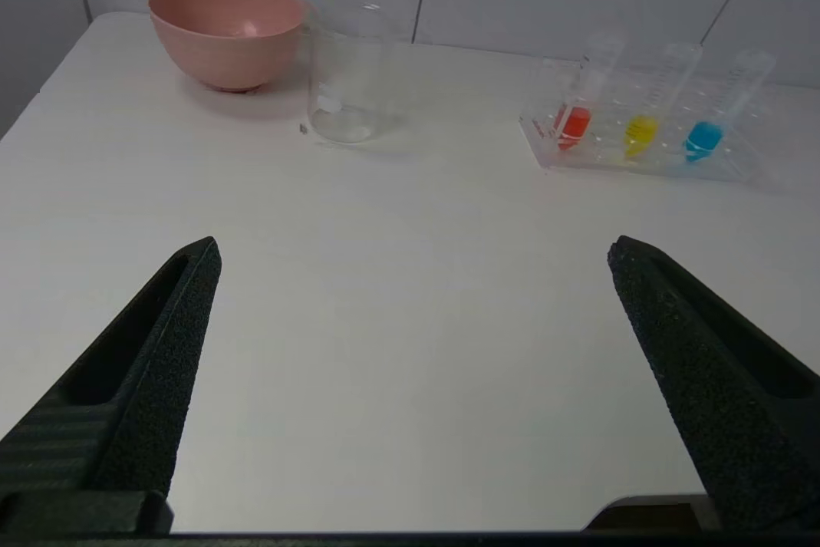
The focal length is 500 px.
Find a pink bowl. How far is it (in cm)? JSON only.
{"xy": [204, 37], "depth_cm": 43.1}
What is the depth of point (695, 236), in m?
0.442
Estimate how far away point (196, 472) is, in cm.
26.3
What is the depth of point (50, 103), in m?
0.446
